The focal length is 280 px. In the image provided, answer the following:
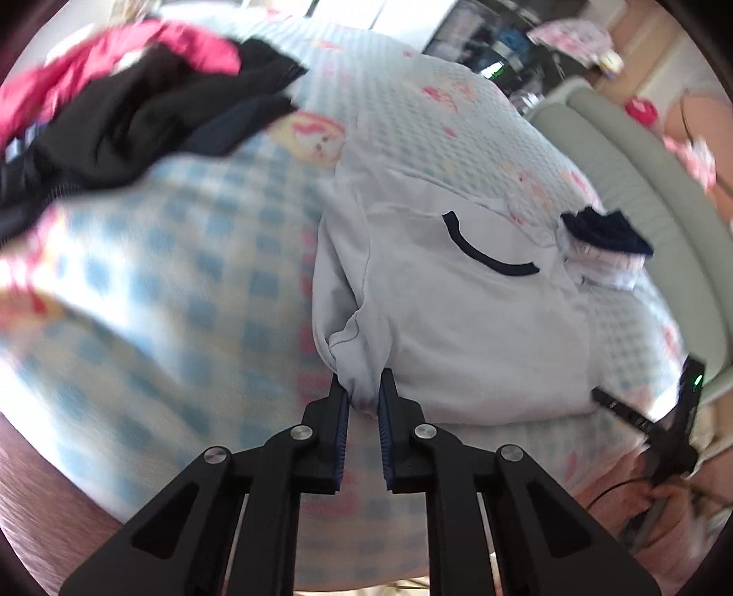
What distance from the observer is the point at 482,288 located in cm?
23.1

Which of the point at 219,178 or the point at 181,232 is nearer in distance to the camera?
the point at 181,232

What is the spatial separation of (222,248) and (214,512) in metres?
0.13

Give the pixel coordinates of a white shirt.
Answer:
(458, 321)

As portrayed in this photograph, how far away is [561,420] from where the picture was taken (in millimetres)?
213

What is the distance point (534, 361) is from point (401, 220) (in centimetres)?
16.6

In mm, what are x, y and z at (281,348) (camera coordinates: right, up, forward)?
(-43, -26, 138)

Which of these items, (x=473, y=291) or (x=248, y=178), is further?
(x=473, y=291)

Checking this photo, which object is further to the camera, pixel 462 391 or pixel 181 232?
pixel 462 391

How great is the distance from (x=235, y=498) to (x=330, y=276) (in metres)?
0.13

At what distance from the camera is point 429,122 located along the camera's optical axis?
0.47m

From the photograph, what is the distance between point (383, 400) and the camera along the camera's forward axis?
98mm

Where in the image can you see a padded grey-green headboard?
(642, 193)

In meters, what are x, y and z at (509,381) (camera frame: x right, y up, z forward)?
(0.102, -0.059, 0.177)

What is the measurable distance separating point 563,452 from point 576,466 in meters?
0.04

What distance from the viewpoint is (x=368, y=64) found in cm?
55.4

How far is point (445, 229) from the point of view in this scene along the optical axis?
0.24m

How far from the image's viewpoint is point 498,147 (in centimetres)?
61.0

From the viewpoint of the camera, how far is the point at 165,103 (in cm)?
15.4

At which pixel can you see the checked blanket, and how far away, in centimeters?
(183, 285), 11.7 centimeters
